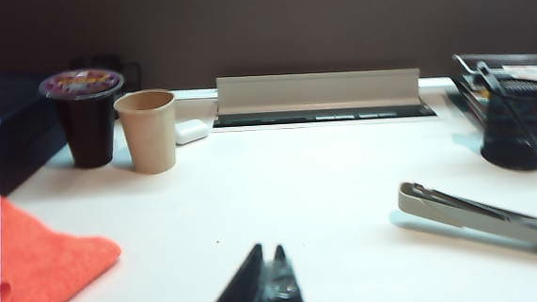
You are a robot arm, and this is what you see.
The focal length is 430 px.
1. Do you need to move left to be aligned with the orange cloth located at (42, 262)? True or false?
true
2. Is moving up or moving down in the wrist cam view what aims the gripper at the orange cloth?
down
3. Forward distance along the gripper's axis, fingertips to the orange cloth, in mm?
194 millimeters
